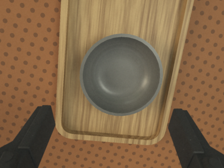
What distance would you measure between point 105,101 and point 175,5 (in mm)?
126

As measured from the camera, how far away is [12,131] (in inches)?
7.76

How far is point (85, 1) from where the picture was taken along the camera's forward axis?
0.165 meters

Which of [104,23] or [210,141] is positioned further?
[210,141]

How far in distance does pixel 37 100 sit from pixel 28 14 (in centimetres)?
9.4

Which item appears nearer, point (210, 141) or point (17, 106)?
point (17, 106)

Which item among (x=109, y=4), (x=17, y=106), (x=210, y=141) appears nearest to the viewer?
(x=109, y=4)

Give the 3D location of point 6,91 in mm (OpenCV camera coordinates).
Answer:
(-121, 9, 186)

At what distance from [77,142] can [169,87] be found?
0.130 metres

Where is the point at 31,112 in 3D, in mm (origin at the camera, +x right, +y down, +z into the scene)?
(-96, 34, 193)

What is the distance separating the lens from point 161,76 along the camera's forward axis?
6.40 inches

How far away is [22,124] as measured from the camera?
0.196 metres

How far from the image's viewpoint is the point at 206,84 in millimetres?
195

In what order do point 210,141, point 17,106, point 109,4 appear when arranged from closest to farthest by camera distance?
point 109,4 → point 17,106 → point 210,141

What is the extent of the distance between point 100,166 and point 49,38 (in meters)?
0.171

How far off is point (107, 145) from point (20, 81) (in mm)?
128

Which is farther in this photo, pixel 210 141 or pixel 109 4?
pixel 210 141

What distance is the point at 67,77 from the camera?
182 mm

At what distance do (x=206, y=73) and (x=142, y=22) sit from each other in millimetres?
97

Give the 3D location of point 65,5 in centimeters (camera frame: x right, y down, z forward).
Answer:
(-4.5, -7.6, 15.8)

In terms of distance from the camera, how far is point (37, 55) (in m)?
0.178

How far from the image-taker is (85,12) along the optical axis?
6.60 inches

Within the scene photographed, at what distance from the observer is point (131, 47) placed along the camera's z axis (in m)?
0.169
